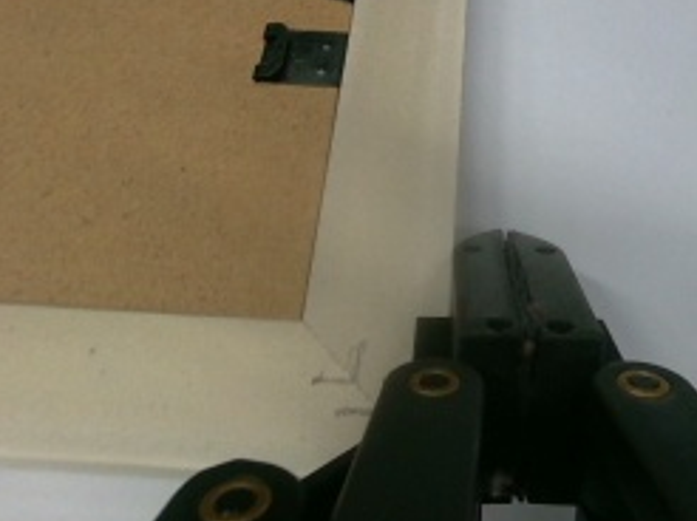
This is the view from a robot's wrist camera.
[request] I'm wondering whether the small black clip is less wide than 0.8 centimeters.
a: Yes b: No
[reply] b
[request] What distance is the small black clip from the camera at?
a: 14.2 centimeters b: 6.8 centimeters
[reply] a
